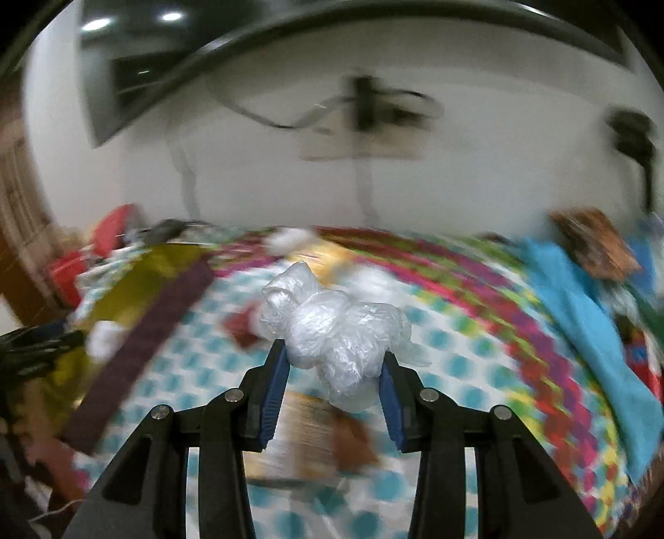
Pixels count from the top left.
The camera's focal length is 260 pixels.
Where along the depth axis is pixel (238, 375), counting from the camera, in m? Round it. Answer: 0.22 m
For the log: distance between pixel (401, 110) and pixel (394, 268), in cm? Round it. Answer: 20 cm
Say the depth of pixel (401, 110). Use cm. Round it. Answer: 26 cm
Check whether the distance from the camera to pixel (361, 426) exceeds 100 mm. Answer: Yes
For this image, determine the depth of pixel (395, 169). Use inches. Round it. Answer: 13 in
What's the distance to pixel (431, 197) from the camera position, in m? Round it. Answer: 0.33 m
